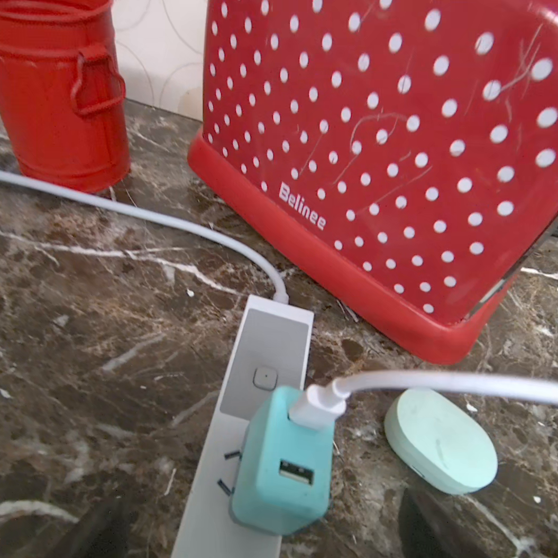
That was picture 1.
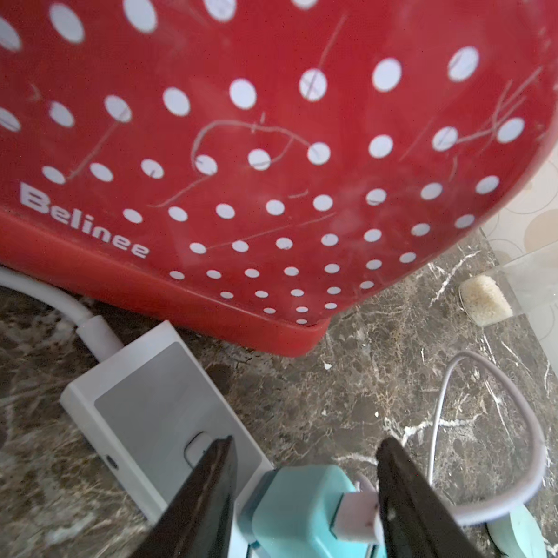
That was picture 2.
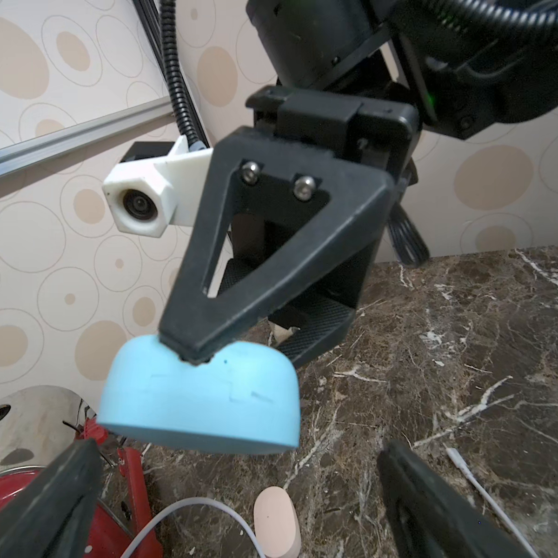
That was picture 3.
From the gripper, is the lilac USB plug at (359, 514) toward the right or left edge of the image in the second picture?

right

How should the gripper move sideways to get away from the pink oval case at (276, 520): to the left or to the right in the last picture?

left

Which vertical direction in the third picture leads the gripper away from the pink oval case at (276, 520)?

up

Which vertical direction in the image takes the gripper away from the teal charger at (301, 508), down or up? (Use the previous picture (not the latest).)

up

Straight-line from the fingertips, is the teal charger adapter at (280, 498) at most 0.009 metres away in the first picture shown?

no

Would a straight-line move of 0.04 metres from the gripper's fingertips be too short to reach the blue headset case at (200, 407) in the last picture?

no

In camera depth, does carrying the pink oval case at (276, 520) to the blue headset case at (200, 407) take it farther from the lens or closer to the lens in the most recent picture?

closer

